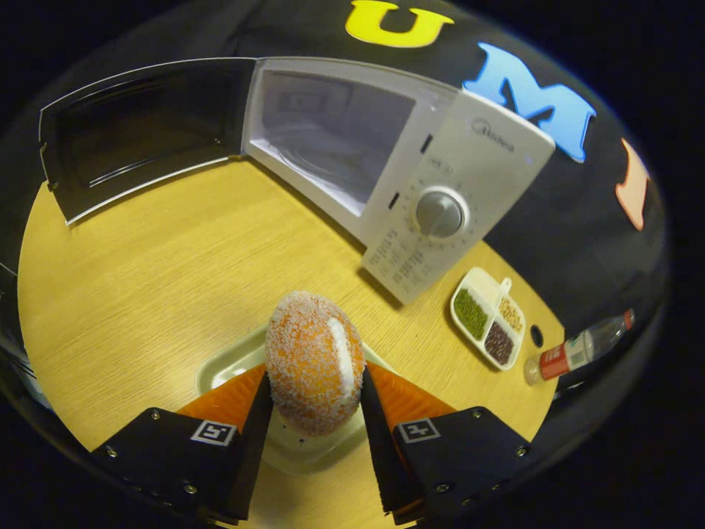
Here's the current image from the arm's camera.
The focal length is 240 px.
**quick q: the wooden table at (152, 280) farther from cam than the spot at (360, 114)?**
No.

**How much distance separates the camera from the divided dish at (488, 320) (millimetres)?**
Estimated at 293mm.

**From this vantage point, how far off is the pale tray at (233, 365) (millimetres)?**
Looks like 157mm.

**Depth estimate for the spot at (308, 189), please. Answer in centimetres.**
About 30cm.

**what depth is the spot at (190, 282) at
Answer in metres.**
The spot at (190, 282) sits about 0.19m away.

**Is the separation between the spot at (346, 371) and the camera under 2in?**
No.

